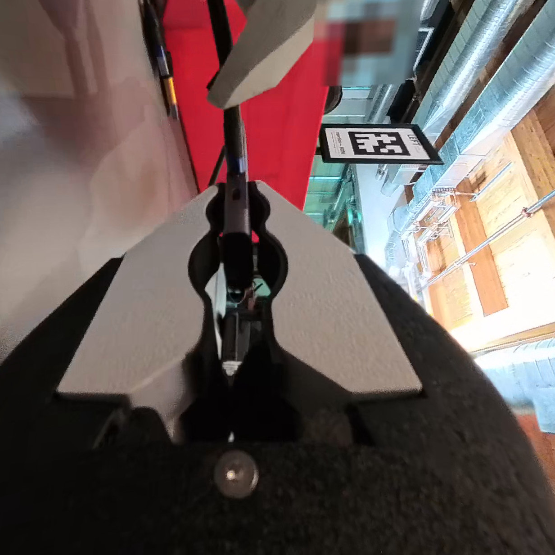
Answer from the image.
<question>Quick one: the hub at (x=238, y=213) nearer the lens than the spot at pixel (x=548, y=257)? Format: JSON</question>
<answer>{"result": true}</answer>
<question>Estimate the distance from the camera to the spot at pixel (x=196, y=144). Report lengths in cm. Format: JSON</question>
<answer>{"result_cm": 27.6}</answer>
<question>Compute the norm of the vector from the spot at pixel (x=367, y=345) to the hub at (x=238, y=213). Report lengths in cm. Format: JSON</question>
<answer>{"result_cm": 5.4}</answer>
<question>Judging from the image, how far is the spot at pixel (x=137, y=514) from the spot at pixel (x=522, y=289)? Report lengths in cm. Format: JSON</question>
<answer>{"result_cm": 475.8}</answer>
